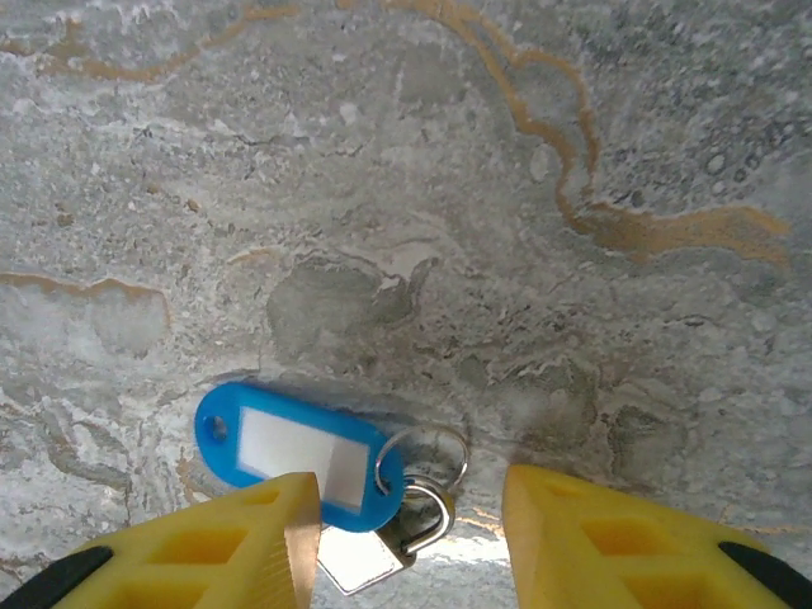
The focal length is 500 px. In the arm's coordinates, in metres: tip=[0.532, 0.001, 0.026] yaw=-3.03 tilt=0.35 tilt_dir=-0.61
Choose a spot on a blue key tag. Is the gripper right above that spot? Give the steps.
Blue key tag: pixel (292, 451)
Spot straight below the gripper: (418, 480)
Error right in the picture ~ -0.026 m
Error up in the picture ~ 0.005 m
Picture right, in the arm's axes = (cos(yaw), sin(yaw)) = (cos(-3.03), sin(-3.03)) = (-0.994, -0.111)
Picture up, in the arm's axes = (-sin(yaw), cos(yaw)) = (0.111, -0.994)
Move = error right * picture right + error up * picture up = -0.026 * (-0.994, -0.111) + 0.005 * (0.111, -0.994) = (0.026, -0.002) m
Target = tip + move = (0.532, 0.001) + (0.026, -0.002) = (0.558, -0.001) m
Distance to move = sqrt(0.026**2 + (-0.002)**2) = 0.026 m
Lined up (within 0.02 m)? 0.026 >= 0.02, so no
